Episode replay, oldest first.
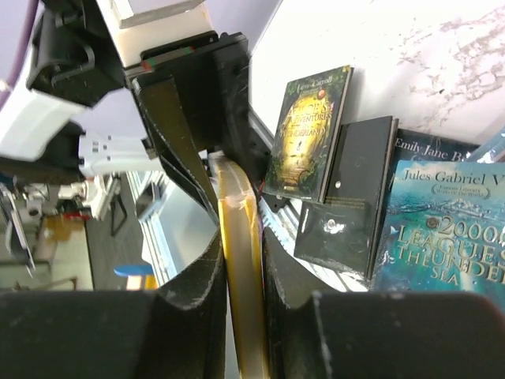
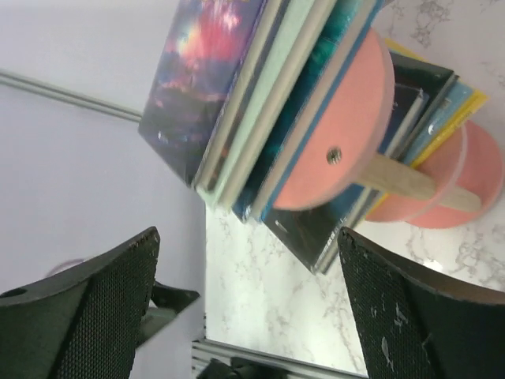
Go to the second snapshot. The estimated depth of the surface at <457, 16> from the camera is 52.0cm.
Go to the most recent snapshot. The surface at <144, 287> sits 12.6cm from the camera.
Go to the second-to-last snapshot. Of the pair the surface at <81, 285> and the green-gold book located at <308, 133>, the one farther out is the surface at <81, 285>.
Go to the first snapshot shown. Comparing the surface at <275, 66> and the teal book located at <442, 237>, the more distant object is the surface at <275, 66>.
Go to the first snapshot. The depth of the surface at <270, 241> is 12.2cm.
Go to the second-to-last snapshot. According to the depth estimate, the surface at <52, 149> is 44.6cm from the camera.
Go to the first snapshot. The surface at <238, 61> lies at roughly 18.5cm from the camera.
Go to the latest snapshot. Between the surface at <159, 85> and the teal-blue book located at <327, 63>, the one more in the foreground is the teal-blue book located at <327, 63>.
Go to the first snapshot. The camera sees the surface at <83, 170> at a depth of 46.9cm.
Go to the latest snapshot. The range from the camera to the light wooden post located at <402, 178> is 27.9cm.
